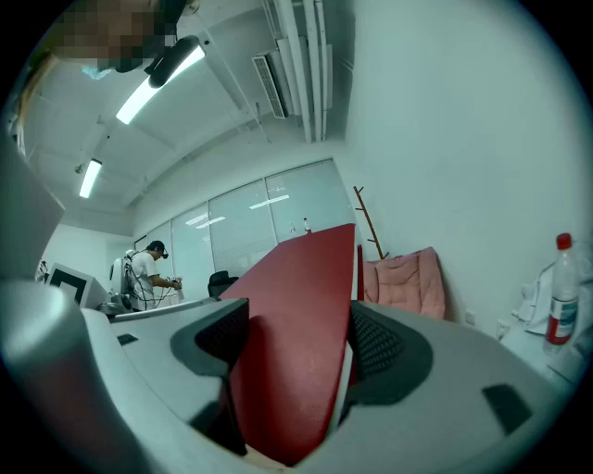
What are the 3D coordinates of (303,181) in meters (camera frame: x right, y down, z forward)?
(0.090, -0.745, 1.931)

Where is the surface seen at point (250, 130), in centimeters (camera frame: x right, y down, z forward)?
(-88.0, -195.0, 222.5)

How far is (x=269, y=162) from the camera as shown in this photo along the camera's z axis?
2053mm

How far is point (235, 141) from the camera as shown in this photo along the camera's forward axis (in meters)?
2.265

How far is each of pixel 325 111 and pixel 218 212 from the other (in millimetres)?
2157

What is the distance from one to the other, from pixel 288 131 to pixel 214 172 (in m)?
1.514

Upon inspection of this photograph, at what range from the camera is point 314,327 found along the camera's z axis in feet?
0.244

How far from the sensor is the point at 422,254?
2.746 ft

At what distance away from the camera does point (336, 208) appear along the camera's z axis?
5.905ft

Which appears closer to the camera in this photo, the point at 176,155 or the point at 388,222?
the point at 388,222

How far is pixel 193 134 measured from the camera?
1826mm

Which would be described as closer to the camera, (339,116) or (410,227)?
(410,227)

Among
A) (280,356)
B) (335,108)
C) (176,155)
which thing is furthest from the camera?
(176,155)

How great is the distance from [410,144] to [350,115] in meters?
1.075

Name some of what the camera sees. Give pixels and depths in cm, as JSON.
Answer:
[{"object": "red cover", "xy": [297, 305], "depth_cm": 9.5}]

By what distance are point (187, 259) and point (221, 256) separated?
2.632 ft

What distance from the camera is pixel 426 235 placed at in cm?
84.1

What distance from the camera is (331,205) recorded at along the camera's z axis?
1.818 meters
